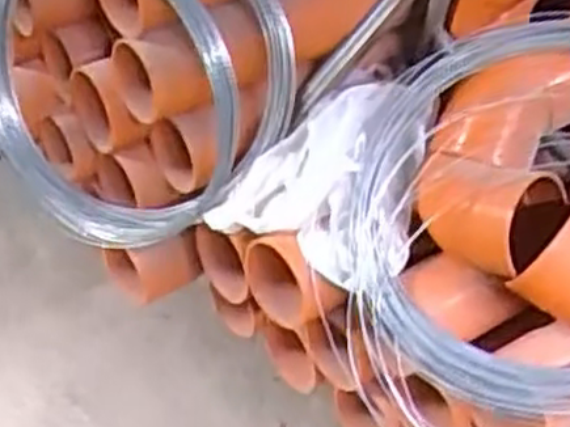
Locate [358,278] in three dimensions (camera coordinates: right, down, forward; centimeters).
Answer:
(8.1, 7.2, 103.0)

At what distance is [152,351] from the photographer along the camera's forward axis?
152.7cm

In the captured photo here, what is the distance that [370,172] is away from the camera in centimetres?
104.5

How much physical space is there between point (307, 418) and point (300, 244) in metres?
0.555

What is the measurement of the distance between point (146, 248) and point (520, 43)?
20.46 inches

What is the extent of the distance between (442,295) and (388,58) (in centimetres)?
38.0

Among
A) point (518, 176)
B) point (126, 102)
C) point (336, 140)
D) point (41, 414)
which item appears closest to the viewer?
point (518, 176)

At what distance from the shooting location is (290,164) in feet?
3.578

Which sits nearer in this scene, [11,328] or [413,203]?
[413,203]

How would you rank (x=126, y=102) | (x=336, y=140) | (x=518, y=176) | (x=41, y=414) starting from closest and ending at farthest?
(x=518, y=176) < (x=336, y=140) < (x=126, y=102) < (x=41, y=414)

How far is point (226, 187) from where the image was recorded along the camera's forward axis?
45.45 inches

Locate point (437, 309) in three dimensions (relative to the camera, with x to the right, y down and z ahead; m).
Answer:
(0.173, 0.111, 1.063)

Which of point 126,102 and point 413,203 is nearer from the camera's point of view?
point 413,203

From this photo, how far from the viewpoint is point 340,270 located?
3.404ft

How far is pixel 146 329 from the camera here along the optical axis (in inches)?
61.17

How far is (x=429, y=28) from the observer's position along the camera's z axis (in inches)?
48.36

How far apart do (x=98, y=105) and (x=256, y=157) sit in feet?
0.775

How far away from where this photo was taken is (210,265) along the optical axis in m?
1.197

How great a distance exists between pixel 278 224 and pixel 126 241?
23.3 cm

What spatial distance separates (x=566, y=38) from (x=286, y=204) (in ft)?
1.159

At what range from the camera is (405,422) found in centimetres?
109.7

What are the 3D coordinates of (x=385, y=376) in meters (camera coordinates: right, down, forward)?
(0.118, 0.191, 1.079)

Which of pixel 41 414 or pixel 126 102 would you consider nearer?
pixel 126 102
